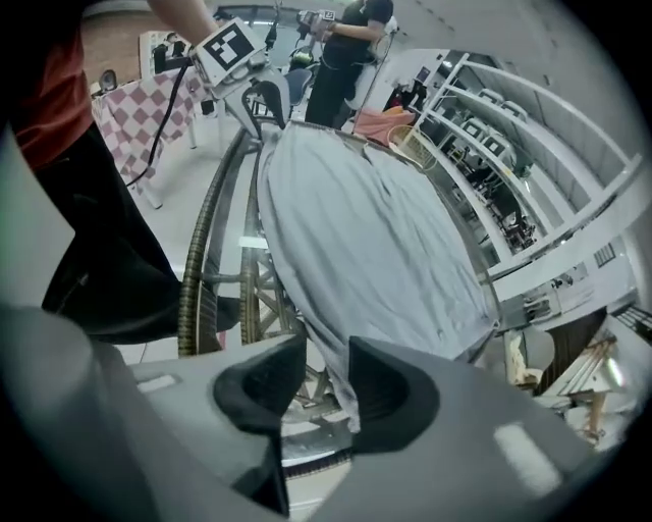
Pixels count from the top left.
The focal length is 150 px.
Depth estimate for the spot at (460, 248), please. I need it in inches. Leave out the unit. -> 11.8
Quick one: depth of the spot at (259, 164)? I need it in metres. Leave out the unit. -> 0.203
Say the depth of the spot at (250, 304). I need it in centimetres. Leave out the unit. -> 12.4
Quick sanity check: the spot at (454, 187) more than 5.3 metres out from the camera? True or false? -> False
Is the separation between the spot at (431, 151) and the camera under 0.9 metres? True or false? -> False
